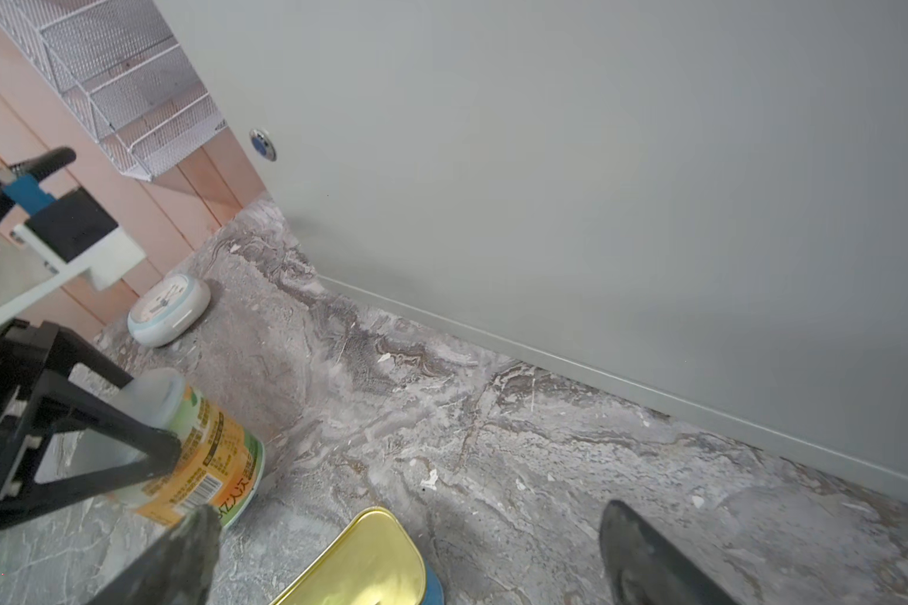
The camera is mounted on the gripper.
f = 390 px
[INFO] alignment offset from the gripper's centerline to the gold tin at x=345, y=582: left by 0.029 metres and down by 0.127 metres
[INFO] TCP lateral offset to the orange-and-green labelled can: left by 0.119 metres
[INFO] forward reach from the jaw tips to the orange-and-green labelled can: 0.121 metres
